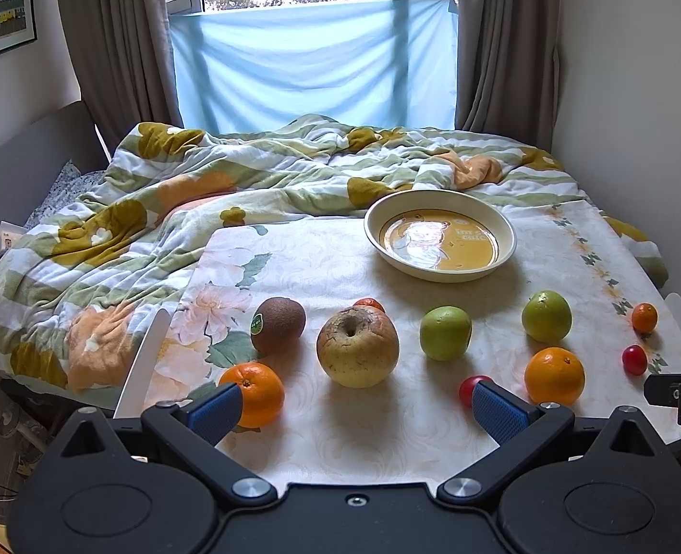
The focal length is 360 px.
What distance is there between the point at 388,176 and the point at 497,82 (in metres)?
0.776

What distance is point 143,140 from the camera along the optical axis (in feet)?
3.357

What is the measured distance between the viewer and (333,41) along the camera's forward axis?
1324 millimetres

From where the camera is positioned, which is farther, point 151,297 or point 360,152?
point 360,152

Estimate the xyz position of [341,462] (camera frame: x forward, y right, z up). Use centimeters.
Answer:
(25.5, 0.0, -14.5)

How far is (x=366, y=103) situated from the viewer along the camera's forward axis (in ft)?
4.934

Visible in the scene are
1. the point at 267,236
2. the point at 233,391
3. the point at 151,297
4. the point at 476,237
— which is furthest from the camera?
the point at 151,297

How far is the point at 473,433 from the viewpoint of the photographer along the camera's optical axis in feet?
0.860

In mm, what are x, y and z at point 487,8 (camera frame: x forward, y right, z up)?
(1042, 561, 1091)

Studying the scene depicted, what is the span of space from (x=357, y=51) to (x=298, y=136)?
0.528 meters

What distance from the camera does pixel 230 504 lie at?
55mm

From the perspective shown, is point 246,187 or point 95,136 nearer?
point 246,187

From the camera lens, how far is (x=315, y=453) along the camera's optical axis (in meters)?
0.262

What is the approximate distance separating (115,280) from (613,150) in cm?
152.8

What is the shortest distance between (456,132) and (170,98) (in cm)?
122.5

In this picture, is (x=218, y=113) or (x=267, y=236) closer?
(x=267, y=236)

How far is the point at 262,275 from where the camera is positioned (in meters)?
0.435

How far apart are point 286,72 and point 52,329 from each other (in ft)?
4.454

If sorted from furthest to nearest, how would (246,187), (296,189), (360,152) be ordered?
1. (360,152)
2. (246,187)
3. (296,189)

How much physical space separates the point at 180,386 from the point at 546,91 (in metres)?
1.609

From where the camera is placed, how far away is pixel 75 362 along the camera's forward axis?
1.950 ft

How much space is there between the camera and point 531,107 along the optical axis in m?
1.295

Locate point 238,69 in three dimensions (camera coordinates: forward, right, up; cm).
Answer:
(138.7, -46.9, 94.5)
